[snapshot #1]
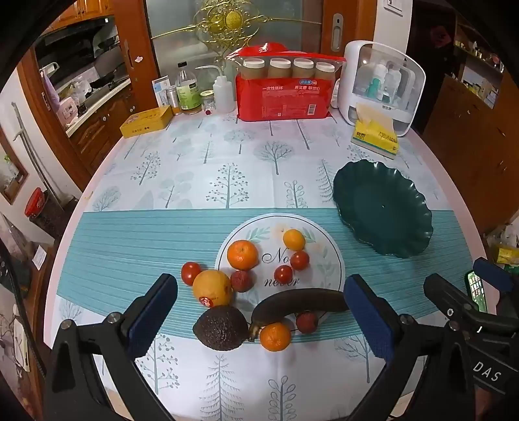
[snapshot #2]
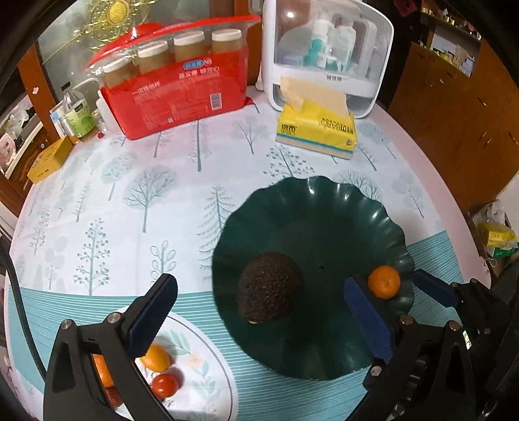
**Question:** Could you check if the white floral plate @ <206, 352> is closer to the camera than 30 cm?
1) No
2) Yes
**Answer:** 2

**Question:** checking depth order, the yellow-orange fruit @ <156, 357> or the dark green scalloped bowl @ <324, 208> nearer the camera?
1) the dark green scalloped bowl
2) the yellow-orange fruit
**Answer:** 2

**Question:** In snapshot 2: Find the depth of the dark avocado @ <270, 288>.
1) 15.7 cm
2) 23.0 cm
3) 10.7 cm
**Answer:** 1

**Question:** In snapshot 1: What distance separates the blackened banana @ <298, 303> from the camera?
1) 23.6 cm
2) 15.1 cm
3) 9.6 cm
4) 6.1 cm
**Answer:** 1

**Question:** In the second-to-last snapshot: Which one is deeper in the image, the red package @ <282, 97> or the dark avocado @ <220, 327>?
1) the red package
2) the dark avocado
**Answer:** 1

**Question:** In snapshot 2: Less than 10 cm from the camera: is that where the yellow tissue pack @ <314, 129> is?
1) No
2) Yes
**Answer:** 1

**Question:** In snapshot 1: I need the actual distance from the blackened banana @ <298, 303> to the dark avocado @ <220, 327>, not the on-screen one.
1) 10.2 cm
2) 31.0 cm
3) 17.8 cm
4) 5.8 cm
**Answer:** 1

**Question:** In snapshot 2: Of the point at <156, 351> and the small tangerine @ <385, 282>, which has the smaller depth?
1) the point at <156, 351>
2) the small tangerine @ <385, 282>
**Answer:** 1

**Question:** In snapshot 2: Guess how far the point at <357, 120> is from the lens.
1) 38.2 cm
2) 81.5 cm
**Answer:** 1

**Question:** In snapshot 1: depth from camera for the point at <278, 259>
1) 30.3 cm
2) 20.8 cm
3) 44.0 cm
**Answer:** 1

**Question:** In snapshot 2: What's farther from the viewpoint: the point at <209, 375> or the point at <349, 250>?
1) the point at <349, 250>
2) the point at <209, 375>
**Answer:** 1

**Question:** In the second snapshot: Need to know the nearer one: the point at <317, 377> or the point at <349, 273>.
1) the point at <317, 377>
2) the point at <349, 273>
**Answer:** 1

